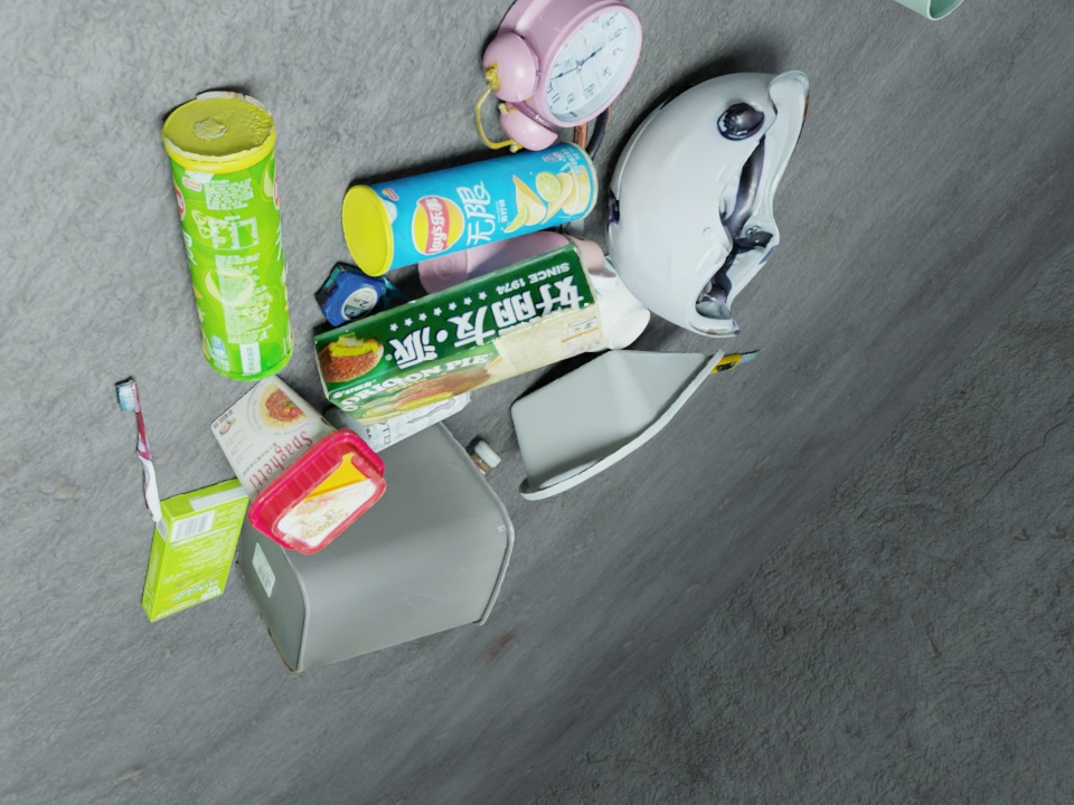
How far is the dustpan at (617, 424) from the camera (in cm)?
120.6
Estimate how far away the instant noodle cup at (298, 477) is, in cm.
90.2
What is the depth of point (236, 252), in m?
0.69
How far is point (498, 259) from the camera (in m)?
0.92
